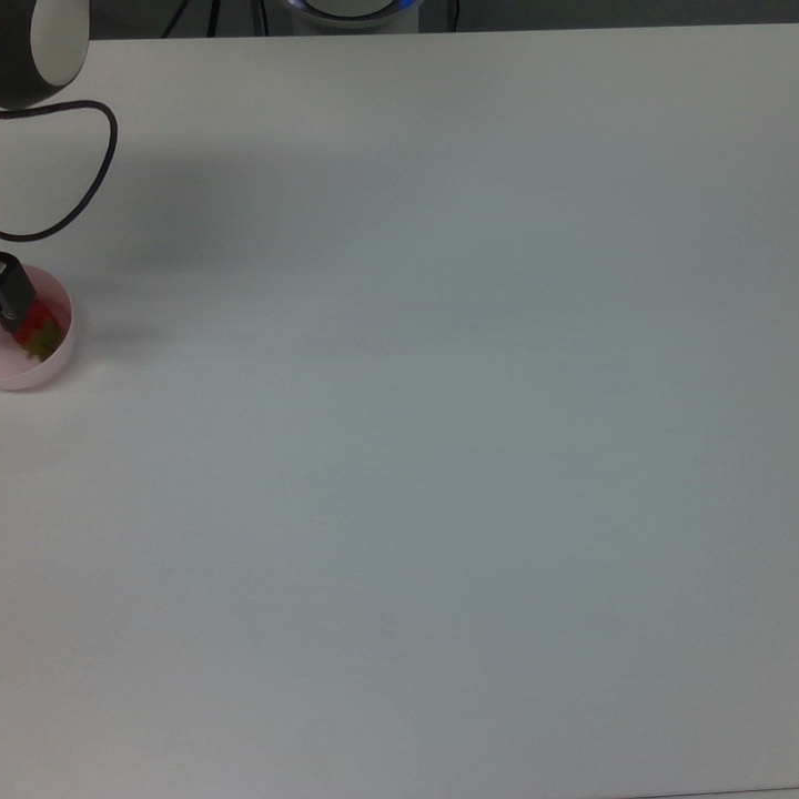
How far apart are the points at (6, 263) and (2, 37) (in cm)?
21.2
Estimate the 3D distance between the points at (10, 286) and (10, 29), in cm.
24.0
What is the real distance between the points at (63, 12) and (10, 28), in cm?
3.5
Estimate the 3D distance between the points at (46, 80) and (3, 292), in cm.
20.2
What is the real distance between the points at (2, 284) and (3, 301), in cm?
2.2
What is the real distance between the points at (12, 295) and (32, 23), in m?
0.248
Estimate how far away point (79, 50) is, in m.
0.617
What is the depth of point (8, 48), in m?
0.577
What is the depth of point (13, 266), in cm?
74.6
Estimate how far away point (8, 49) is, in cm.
57.7
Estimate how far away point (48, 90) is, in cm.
61.6
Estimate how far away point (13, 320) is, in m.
0.814
